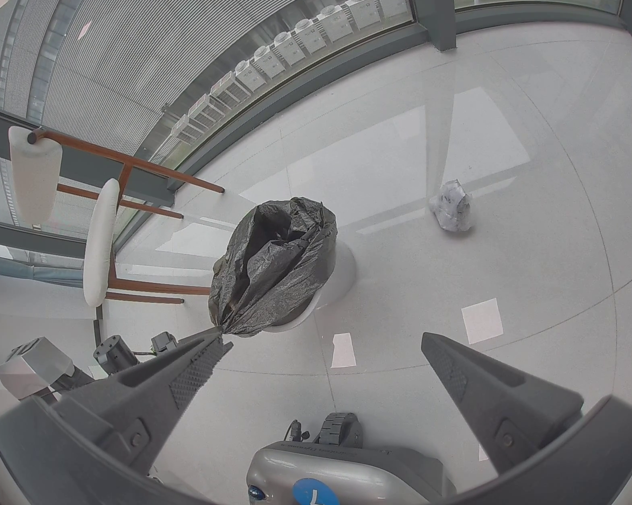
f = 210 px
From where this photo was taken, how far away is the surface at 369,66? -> 52.4 centimeters
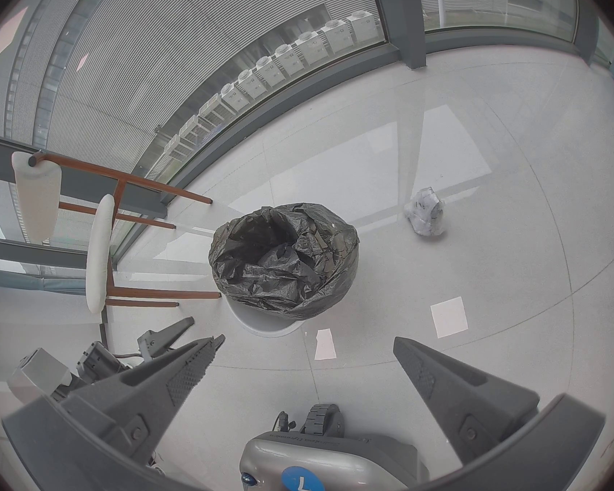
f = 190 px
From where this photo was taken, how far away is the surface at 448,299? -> 36.9 centimeters
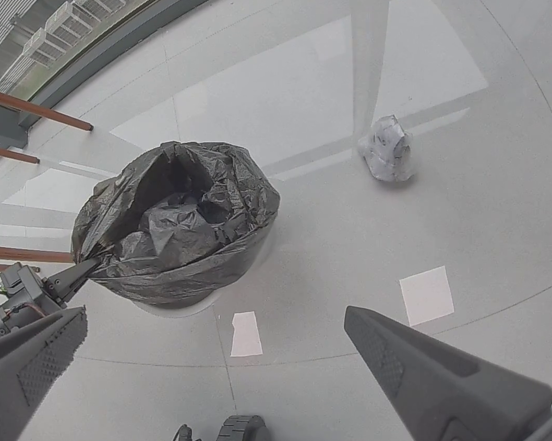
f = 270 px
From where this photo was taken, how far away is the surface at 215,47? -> 56.7 centimeters
